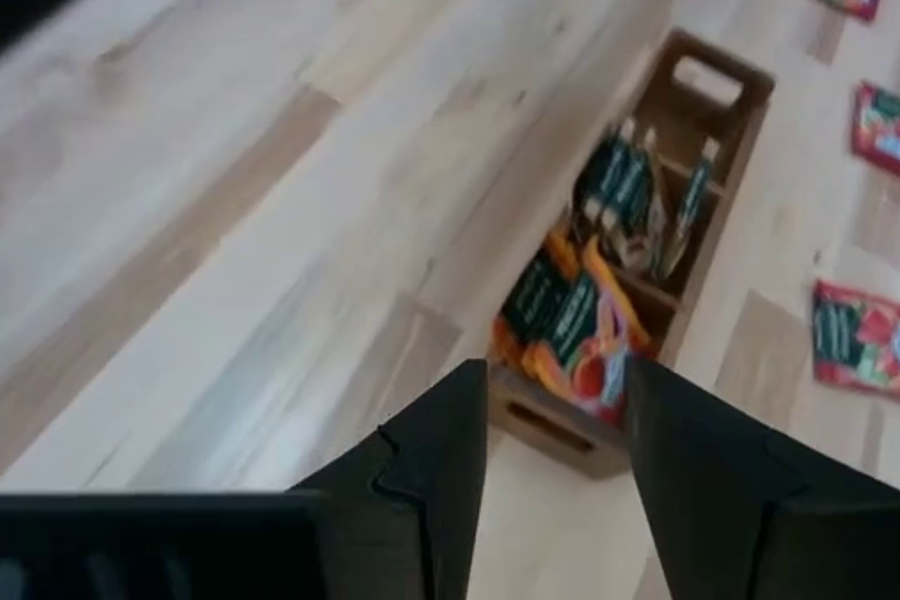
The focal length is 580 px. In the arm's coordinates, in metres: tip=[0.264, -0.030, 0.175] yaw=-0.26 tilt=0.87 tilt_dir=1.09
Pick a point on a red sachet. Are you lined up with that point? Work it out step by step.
Red sachet: pixel (868, 331)
Spot straight below the gripper: (435, 510)
Error right in the picture ≈ 0.251 m
Error up in the picture ≈ 0.103 m
Picture right, in the arm's axes = (cos(yaw), sin(yaw)) = (cos(-0.26), sin(-0.26)) = (0.966, -0.257)
Picture up, in the arm's axes = (-sin(yaw), cos(yaw)) = (0.257, 0.966)
Move = error right × picture right + error up × picture up = 0.251 × (0.966, -0.257) + 0.103 × (0.257, 0.966) = (0.269, 0.035) m
Target = tip + move = (0.264, -0.030) + (0.269, 0.035) = (0.533, 0.005) m
Length of the move = √(0.269² + 0.035²) = 0.271 m
Lined up (within 0.02 m)? 0.271 ≥ 0.02, so no
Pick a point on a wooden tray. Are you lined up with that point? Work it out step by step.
Wooden tray: pixel (675, 109)
Spot straight below the gripper: (435, 510)
Error right in the picture ≈ 0.136 m
Error up in the picture ≈ 0.240 m
Picture right, in the arm's axes = (cos(yaw), sin(yaw)) = (cos(-0.26), sin(-0.26)) = (0.966, -0.257)
Picture up, in the arm's axes = (-sin(yaw), cos(yaw)) = (0.257, 0.966)
Move = error right × picture right + error up × picture up = 0.136 × (0.966, -0.257) + 0.240 × (0.257, 0.966) = (0.193, 0.197) m
Target = tip + move = (0.264, -0.030) + (0.193, 0.197) = (0.457, 0.167) m
Length of the move = √(0.193² + 0.197²) = 0.276 m
Lined up (within 0.02 m)? 0.276 ≥ 0.02, so no
